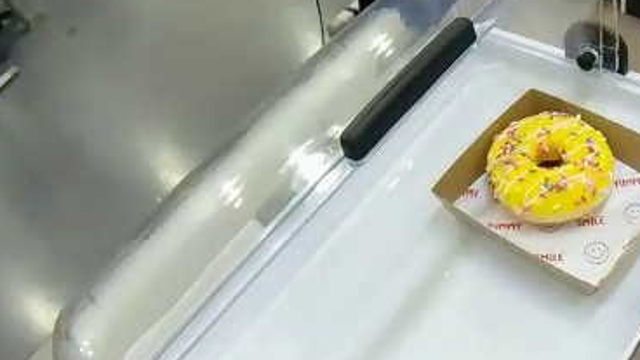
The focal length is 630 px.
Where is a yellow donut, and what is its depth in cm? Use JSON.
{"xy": [550, 164], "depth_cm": 45.9}
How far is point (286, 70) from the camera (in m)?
2.060
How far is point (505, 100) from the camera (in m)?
0.531
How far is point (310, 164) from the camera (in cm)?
28.3
